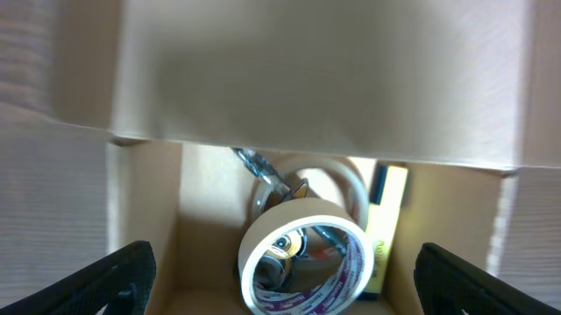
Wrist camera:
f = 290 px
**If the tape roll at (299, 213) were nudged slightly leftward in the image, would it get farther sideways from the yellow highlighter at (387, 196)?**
yes

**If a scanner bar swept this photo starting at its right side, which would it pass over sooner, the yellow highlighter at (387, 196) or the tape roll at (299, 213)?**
the yellow highlighter

